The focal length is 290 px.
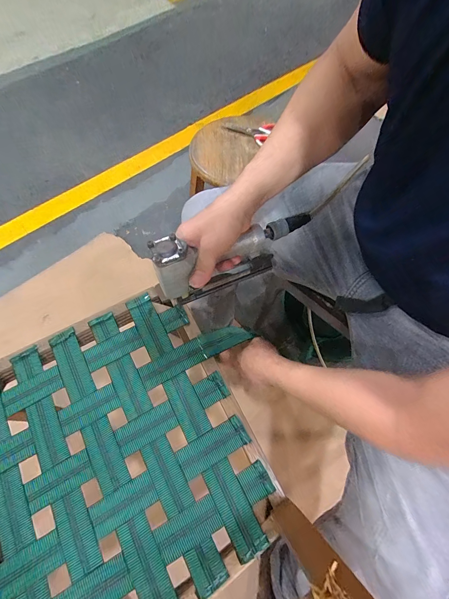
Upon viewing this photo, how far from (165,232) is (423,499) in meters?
1.046

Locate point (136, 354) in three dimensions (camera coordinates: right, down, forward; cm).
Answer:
(-15.6, 9.8, 51.7)

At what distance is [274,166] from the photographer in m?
0.376

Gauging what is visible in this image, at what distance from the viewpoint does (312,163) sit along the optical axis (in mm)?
403

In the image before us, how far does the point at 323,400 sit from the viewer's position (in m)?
0.387

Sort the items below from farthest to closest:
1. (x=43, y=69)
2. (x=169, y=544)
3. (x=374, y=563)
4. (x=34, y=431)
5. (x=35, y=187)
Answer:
(x=43, y=69) → (x=35, y=187) → (x=34, y=431) → (x=169, y=544) → (x=374, y=563)

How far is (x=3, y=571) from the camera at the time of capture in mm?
388

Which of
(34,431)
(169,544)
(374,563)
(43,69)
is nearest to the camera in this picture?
(374,563)

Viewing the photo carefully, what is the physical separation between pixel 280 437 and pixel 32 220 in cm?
122.6

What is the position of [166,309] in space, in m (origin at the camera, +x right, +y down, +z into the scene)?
(-0.111, 0.019, 0.557)

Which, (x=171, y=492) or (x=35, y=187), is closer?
(x=171, y=492)

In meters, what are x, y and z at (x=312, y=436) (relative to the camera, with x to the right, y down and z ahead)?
(0.260, 0.406, 0.864)

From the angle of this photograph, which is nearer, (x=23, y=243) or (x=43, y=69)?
(x=23, y=243)

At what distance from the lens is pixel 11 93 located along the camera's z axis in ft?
4.707

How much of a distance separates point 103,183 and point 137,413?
1.134 meters

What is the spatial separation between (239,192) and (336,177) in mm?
211

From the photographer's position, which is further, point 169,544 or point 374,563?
point 169,544

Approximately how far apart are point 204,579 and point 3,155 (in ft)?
5.276

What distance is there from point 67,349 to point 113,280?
1.985 ft

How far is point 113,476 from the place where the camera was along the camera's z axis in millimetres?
439

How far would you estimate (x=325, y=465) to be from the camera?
0.821 metres

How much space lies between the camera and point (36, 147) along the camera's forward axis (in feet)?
4.420

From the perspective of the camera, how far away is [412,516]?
1.138ft
